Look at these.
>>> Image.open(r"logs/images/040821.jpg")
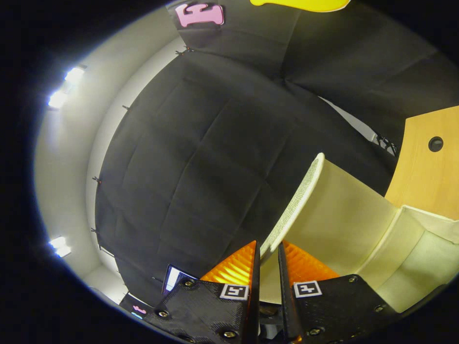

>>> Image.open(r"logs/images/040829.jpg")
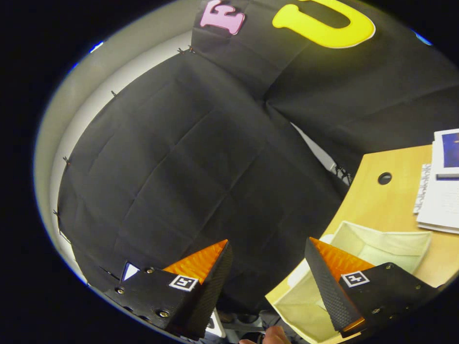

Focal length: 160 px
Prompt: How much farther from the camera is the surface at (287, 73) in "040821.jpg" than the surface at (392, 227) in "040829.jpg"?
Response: 16.6 inches.

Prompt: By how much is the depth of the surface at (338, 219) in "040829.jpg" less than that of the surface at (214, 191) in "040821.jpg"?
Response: 14.1 inches.

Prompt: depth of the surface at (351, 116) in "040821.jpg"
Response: 25.8 inches.

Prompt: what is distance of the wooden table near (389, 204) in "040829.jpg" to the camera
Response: 11.0 inches.

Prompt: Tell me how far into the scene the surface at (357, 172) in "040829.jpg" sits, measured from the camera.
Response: 20.3 inches.

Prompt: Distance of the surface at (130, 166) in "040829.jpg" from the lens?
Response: 31.3 inches.

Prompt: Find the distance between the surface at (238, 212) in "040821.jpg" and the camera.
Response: 30.2 inches.

